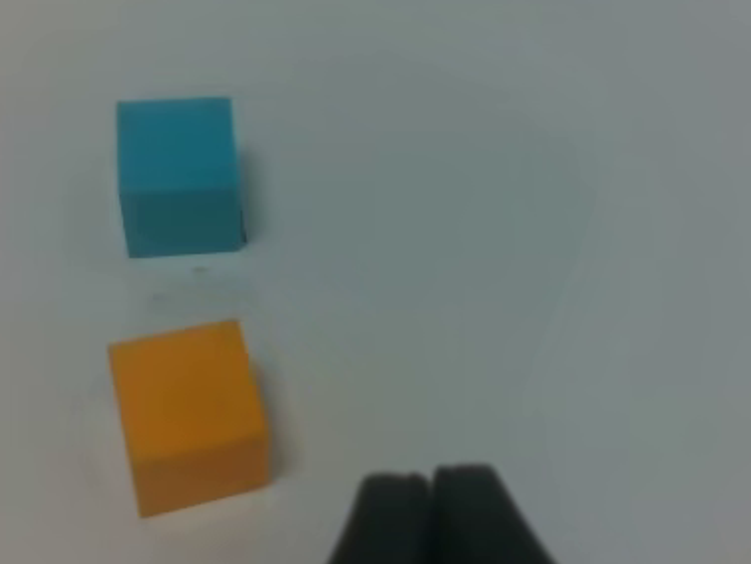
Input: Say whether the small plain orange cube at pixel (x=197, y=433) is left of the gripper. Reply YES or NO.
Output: YES
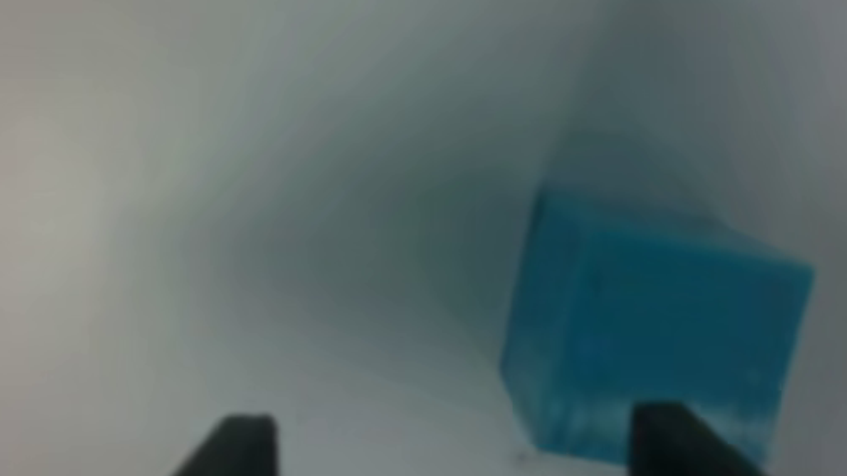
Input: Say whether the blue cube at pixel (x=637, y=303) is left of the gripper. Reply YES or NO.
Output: NO
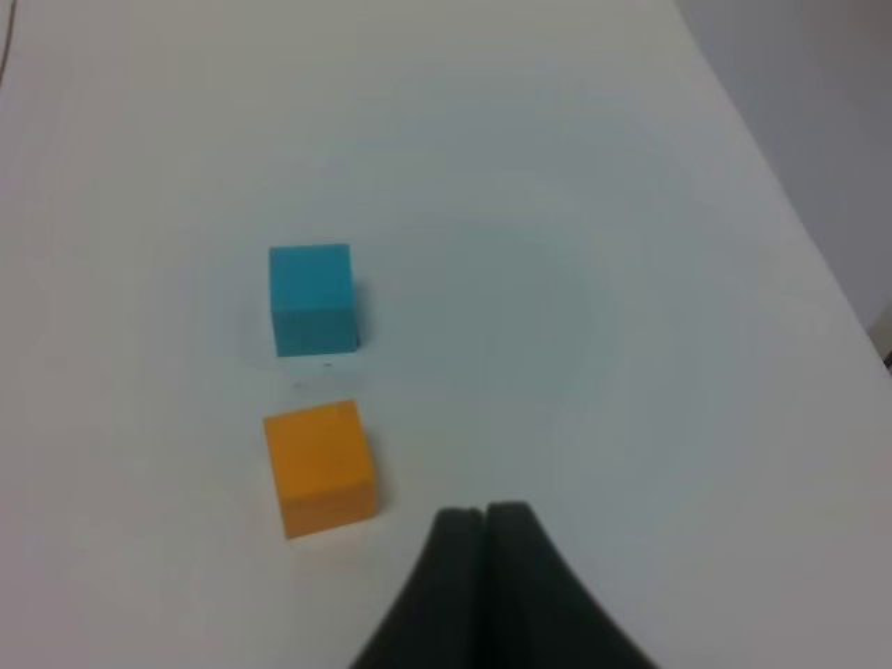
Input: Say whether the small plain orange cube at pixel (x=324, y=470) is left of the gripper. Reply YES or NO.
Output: YES
